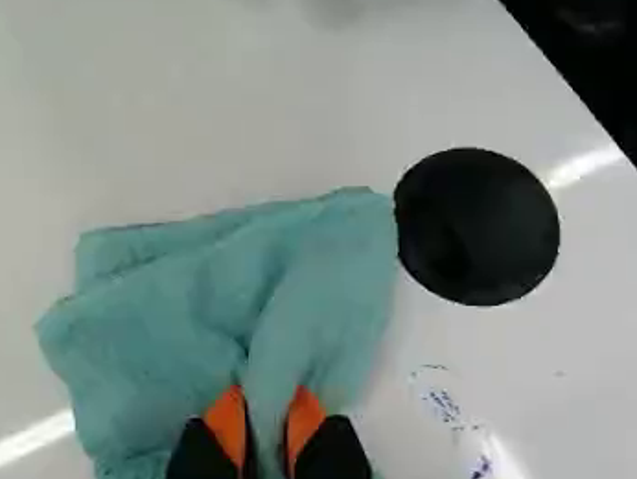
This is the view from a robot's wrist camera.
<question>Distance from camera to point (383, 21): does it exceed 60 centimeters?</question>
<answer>no</answer>
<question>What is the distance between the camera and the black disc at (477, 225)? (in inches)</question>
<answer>9.8</answer>
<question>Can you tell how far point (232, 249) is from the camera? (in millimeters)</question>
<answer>203</answer>
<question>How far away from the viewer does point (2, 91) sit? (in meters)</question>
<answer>0.258</answer>
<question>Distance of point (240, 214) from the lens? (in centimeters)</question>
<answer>22.8</answer>
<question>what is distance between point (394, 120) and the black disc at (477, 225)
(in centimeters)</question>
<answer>7.5</answer>
